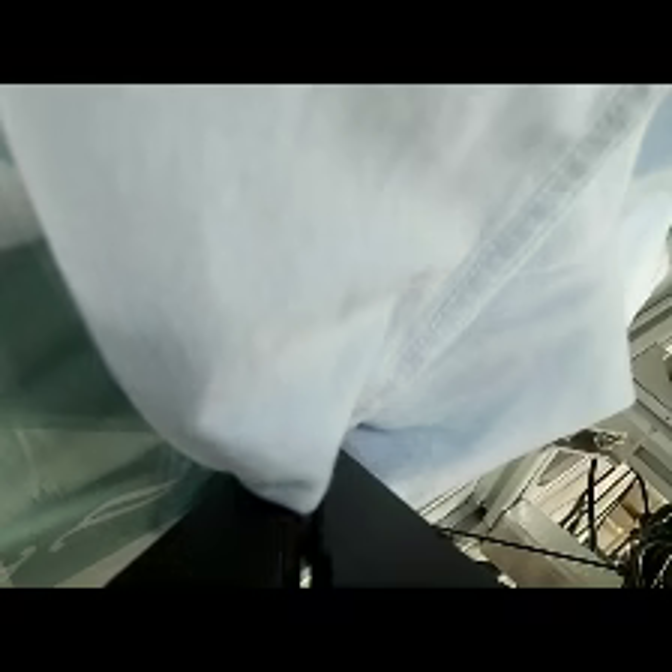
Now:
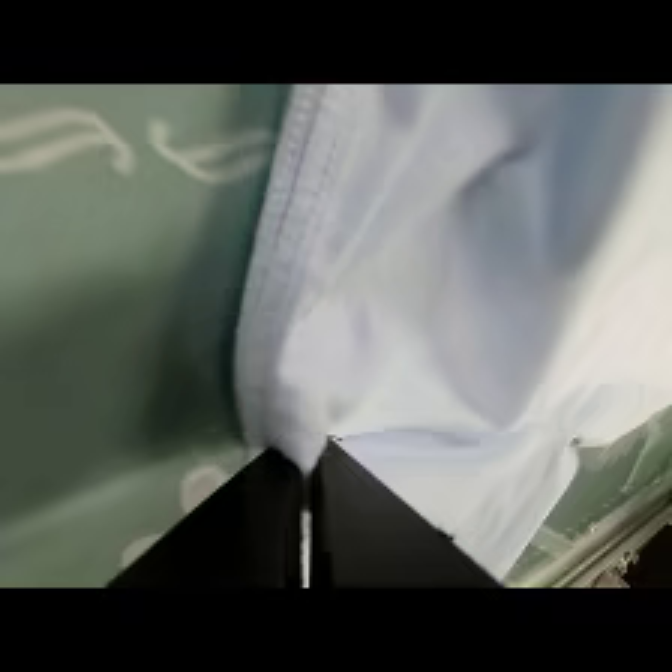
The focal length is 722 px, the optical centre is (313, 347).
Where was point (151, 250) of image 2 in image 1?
out of view
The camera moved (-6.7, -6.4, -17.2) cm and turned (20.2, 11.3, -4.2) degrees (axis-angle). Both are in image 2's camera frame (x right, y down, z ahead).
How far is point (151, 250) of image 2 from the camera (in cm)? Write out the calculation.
Match in image 1: out of view, so can't triangulate
Depth by eye: about 11.8 cm
